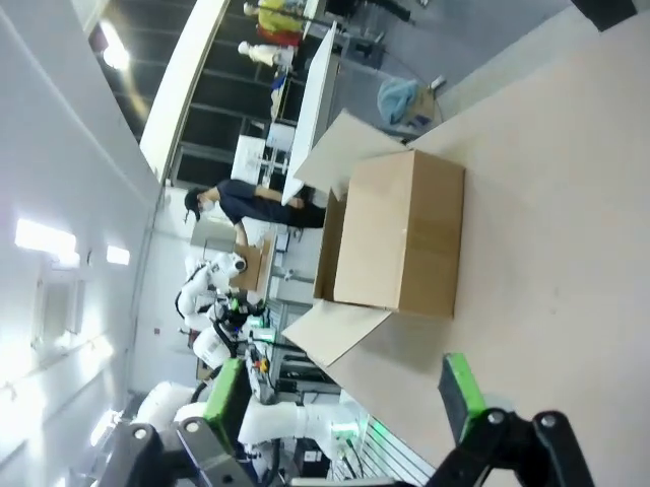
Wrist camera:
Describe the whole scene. The view is turned on its side and shows an open cardboard box on a light-coloured table, with black and green gripper fingers along the bottom edge. Behind it, a person in dark clothes and a cap stands near white robot arms and another brown box. The room has white surfaces, bright lights and dark windows, with more figures further back.
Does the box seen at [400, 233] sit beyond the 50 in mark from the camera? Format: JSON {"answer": false}
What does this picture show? It shows an open cardboard box on a pale tabletop, seen sideways past a robot gripper's dark, green-tipped fingers, with people and robot arms in the room behind.
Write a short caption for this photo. An open cardboard box sits on a table in a robotics workspace.
